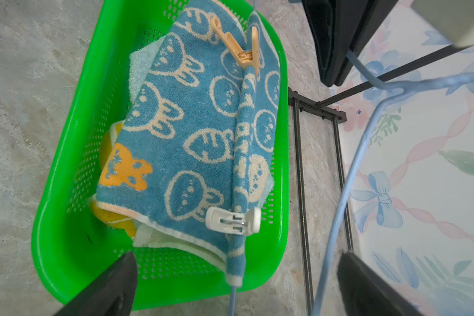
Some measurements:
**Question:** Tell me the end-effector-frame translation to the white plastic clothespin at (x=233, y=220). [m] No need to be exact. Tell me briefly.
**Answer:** You'd move 0.01m to the left, 0.03m down and 0.05m forward.

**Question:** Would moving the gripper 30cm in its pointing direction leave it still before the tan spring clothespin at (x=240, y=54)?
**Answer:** no

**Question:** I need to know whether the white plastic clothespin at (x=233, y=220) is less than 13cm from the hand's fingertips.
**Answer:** yes

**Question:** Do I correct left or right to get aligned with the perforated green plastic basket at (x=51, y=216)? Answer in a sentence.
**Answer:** For alignment with the perforated green plastic basket at (x=51, y=216), the direction of travel is left.

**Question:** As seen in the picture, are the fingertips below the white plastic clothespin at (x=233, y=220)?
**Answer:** Yes.

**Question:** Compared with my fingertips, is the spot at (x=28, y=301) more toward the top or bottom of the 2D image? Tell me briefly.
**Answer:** The spot at (x=28, y=301) is closer to the bottom edge than the fingertips.

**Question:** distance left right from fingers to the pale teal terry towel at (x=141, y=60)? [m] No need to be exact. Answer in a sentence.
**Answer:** Measured left/right from the fingertips, the pale teal terry towel at (x=141, y=60) sits 0.12m to the left.

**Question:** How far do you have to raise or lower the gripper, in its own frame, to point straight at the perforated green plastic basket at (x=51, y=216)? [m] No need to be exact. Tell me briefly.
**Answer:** It's 0.02m down in the gripper's frame.

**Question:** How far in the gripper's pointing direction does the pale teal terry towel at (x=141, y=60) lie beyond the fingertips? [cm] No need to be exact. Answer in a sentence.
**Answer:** For the fingertips to be even with the pale teal terry towel at (x=141, y=60), the arm must advance 20cm.

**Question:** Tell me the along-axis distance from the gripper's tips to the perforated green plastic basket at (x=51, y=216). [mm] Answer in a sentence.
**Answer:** The forward distance from the fingertips along the gripper's axis to the perforated green plastic basket at (x=51, y=216) is 49mm.

